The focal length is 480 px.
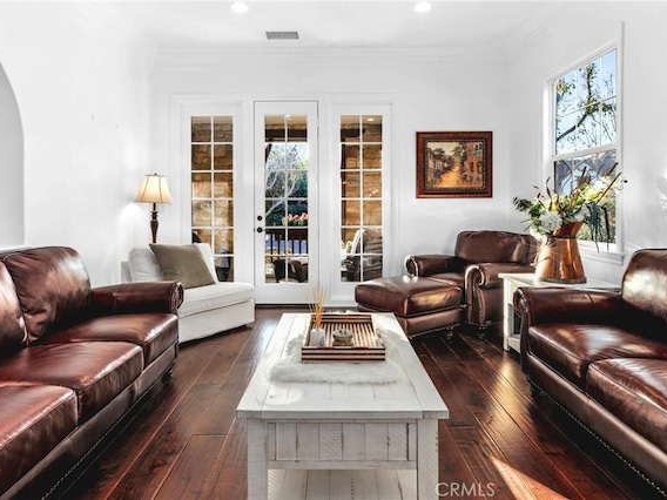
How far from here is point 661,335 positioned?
2.32 meters

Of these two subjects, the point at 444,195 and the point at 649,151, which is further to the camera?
the point at 444,195

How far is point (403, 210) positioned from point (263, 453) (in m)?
4.15

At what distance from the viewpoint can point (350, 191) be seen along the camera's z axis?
18.1 feet

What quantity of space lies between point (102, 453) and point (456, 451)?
1.53 meters

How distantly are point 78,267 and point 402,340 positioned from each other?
1960mm

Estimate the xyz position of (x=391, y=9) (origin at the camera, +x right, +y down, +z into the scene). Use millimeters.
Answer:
(514, -2127, 4275)

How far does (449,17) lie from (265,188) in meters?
2.54

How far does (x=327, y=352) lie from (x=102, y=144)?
10.4 ft

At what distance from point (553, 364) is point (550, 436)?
1.07ft

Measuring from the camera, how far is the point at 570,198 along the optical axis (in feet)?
10.9

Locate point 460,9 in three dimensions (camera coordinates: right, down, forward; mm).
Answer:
(1126, -2123, 4268)

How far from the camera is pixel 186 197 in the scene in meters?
5.44

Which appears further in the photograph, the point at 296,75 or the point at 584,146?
the point at 296,75

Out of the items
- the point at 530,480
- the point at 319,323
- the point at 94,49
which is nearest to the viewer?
the point at 530,480

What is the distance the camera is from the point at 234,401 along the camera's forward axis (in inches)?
105

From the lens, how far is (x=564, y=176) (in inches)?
173

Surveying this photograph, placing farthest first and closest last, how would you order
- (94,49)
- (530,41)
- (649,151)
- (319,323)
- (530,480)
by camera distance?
(530,41)
(94,49)
(649,151)
(319,323)
(530,480)

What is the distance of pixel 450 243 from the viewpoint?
546cm

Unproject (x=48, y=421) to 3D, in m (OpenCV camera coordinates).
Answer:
(-0.90, 0.55, 1.53)

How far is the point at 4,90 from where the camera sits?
9.79 feet

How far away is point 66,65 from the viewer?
140 inches
